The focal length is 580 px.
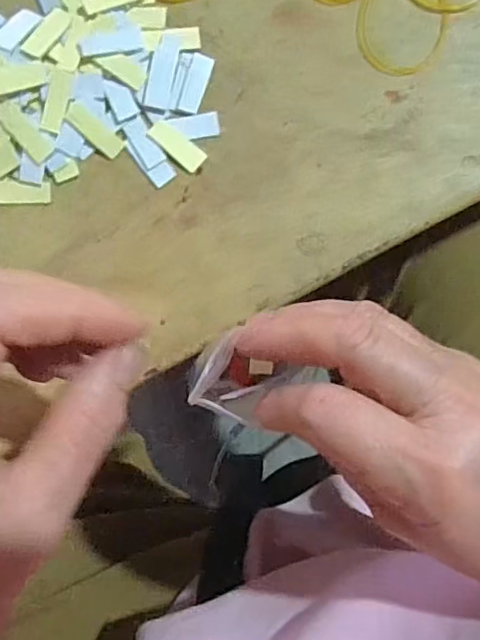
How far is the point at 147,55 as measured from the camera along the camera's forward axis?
270mm

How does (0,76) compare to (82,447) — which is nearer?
(82,447)

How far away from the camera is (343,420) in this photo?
0.617 feet

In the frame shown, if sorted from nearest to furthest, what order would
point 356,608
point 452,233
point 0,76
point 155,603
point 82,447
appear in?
point 82,447
point 0,76
point 356,608
point 452,233
point 155,603

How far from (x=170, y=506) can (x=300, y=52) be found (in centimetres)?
36.8

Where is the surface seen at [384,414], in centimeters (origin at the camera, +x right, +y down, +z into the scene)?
(4.7, 3.1, 18.8)

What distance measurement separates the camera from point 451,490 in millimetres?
177

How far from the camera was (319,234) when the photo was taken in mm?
268

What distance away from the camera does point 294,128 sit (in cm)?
27.0

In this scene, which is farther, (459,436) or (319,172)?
(319,172)

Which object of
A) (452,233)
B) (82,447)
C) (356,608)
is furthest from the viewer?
(452,233)

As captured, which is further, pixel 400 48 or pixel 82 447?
pixel 400 48

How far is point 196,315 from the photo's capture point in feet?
0.890

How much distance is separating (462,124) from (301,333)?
5.62 inches

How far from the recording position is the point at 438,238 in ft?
1.231

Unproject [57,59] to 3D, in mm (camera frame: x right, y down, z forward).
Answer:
(-84, -120, 267)

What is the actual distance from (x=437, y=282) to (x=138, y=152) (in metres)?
0.214

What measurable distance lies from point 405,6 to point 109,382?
222 mm

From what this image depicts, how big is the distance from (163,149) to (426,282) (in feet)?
0.658

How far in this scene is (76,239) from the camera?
0.275 meters

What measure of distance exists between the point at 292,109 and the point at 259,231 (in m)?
0.060

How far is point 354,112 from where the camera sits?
0.268 meters

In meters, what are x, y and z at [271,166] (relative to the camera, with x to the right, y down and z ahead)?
(0.015, -0.073, 0.271)
